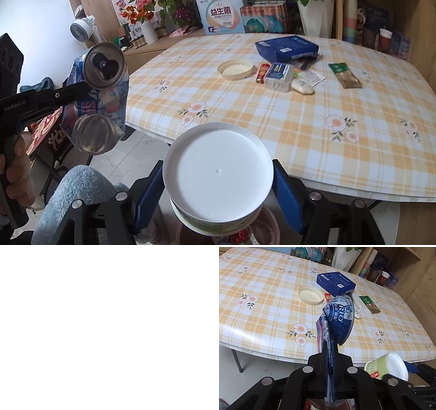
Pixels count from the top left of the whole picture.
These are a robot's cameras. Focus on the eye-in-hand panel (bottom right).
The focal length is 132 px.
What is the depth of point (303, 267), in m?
0.623
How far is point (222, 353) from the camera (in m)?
0.567
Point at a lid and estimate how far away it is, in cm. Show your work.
Position in the image: (310, 296)
Endpoints: (298, 292), (323, 299)
Size in the image = sqrt((323 - 298)^2 + (299 - 292)^2) = 26 px
Physical size: about 9.3 cm
Depth = focal length * physical size / size in the image = 132 * 9.3 / 26 = 47.2 cm
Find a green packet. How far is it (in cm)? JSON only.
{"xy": [369, 304], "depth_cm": 56.8}
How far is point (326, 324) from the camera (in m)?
0.115
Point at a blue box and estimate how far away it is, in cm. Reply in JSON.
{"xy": [335, 282], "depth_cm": 53.2}
